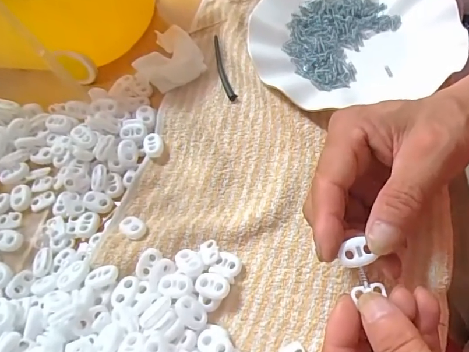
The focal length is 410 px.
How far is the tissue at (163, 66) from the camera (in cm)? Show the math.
Endpoints: (191, 37), (152, 84)
Real size ≈ 5.6 cm
Size in the image = √((191 - 152)² + (84 - 37)²) = 61 px
Distance = focal length × real size / size in the image = 410 × 5.6 / 61 = 37.6 cm
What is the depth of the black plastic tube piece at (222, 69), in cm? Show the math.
Endpoints: (214, 36), (235, 101)
Real size ≈ 6.3 cm
Size in the image = √((235 - 214)² + (101 - 36)²) = 68 px
Distance = focal length × real size / size in the image = 410 × 6.3 / 68 = 38.0 cm
